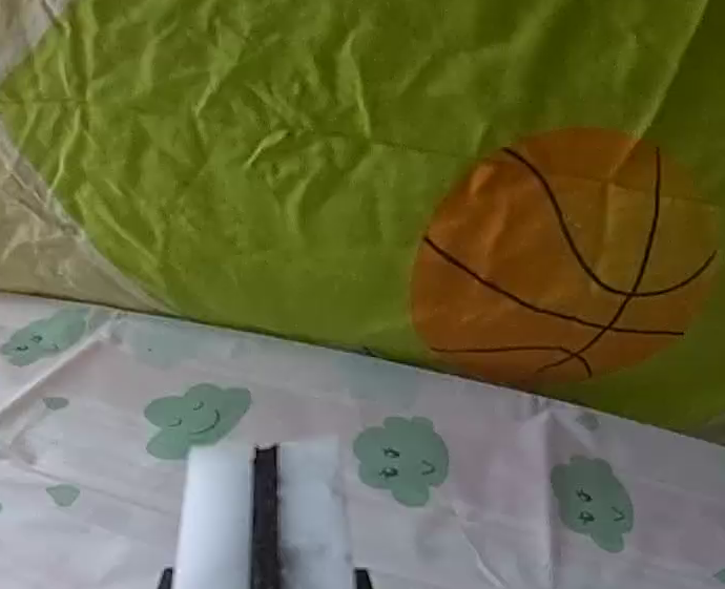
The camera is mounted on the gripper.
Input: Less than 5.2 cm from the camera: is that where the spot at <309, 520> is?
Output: Nope.
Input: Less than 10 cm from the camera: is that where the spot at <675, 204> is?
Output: Nope.
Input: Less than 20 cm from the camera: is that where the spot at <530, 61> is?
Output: Nope.
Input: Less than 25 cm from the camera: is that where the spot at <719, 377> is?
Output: Nope.
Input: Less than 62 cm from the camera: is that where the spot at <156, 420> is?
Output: Yep.
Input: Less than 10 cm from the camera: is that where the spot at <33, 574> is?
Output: Nope.
